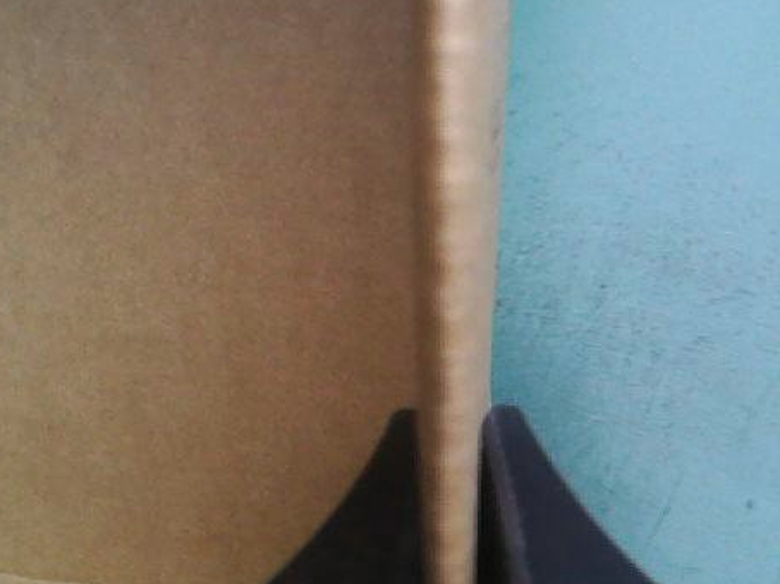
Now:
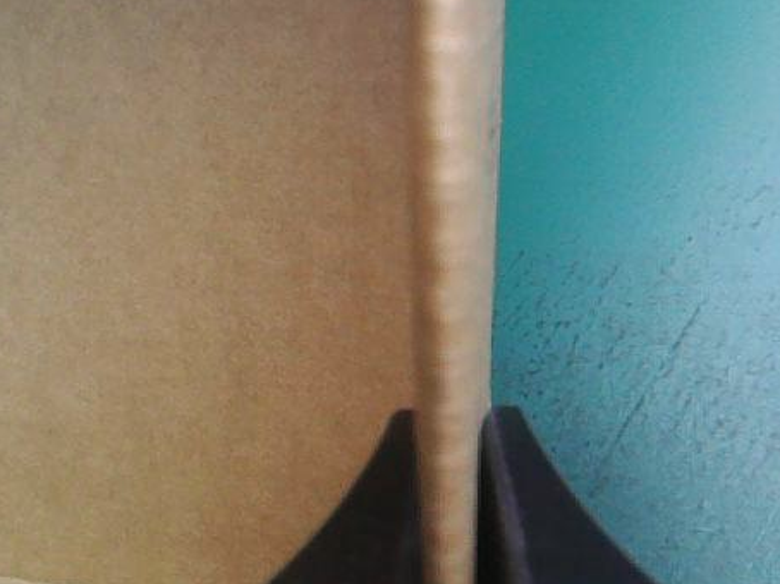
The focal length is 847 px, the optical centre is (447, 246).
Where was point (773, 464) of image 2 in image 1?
[546, 333]
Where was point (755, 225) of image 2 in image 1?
[514, 113]
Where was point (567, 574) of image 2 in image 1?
on the gripper
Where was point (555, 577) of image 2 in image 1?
on the gripper
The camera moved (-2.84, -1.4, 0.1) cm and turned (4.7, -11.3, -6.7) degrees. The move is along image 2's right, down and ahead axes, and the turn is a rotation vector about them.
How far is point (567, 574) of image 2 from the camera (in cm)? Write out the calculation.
Same point in image 1: it moves with the camera, so can't triangulate
Depth by eye ≈ 7.8 cm
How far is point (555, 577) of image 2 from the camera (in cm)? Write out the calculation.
Same point in image 1: it moves with the camera, so can't triangulate
Depth by eye ≈ 7.8 cm
